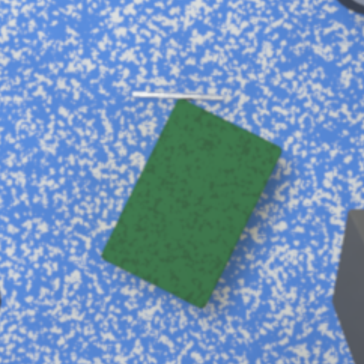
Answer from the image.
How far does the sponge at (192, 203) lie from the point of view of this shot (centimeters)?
about 28.0 cm

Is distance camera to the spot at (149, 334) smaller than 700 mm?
yes

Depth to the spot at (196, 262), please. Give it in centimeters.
about 28.2 cm

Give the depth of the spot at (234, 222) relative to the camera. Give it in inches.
about 11.1 in

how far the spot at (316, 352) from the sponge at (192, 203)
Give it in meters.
about 0.109 m

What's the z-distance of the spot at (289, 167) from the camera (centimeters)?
about 30.6 cm

